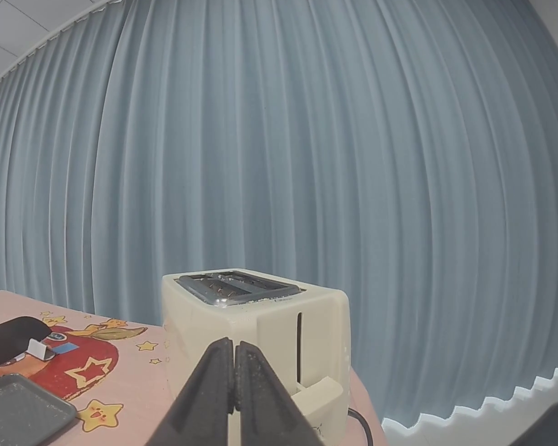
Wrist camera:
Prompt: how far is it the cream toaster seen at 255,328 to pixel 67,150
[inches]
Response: They're about 66.2 inches apart.

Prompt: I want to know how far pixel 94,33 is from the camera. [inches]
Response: Roughly 44.1 inches.

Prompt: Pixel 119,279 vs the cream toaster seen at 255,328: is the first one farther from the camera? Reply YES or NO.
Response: YES

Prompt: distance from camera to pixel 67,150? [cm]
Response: Close to 107.9 centimeters.

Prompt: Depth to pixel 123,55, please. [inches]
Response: Looks like 41.5 inches.

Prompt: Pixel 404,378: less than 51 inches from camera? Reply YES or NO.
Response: YES

